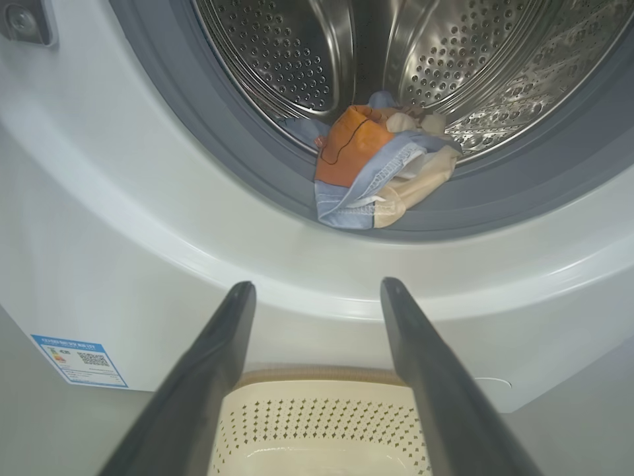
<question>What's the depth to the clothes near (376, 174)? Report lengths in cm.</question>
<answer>Depth: 19.7 centimetres.</answer>
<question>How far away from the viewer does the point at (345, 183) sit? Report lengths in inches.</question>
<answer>Looks like 8.2 inches.</answer>
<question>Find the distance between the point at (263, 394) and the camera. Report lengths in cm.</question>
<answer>30.8 centimetres.</answer>
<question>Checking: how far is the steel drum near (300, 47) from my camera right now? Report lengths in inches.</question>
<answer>That's 16.9 inches.</answer>
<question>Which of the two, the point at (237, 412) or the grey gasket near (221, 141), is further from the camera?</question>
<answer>The point at (237, 412) is the farther one.</answer>
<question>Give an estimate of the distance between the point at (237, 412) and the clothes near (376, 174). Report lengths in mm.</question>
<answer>~262 millimetres</answer>
